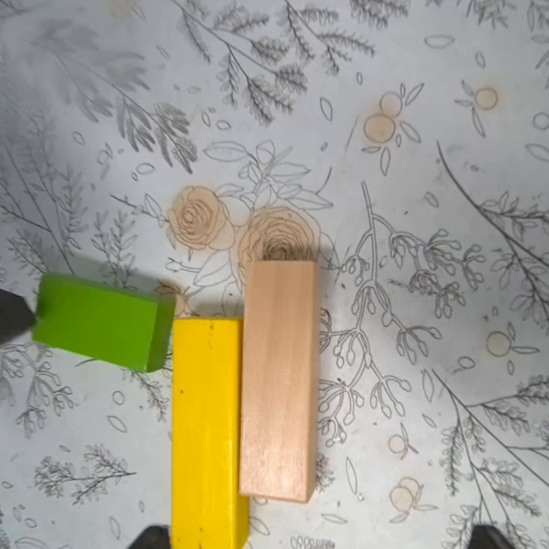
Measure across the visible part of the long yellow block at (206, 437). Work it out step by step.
Physical size ≈ 2.9 cm
Opposite edges: (172, 437), (239, 437)
Size in pixels = 239 - 172 = 67 px
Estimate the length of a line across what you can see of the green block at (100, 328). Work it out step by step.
Physical size ≈ 3.0 cm
Opposite edges: (94, 357), (110, 287)
Size in pixels = √((110 - 94)² + (357 - 287)²) = 72 px
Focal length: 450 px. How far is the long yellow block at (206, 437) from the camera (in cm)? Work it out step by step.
Distance from the camera = focal length · physical size / size in pixels = 450 · 2.9 / 67 = 19.5 cm
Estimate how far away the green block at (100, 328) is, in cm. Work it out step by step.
Distance from the camera = focal length · physical size / size in pixels = 450 · 3.0 / 72 = 18.8 cm
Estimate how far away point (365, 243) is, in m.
0.187
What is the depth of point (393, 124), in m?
0.185
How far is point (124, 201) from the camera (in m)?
0.212
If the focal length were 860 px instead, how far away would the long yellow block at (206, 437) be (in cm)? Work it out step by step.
Distance from the camera = focal length · physical size / size in pixels = 860 · 2.9 / 67 = 37.2 cm
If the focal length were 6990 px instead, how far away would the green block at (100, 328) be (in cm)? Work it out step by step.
Distance from the camera = focal length · physical size / size in pixels = 6990 · 3.0 / 72 = 291.2 cm
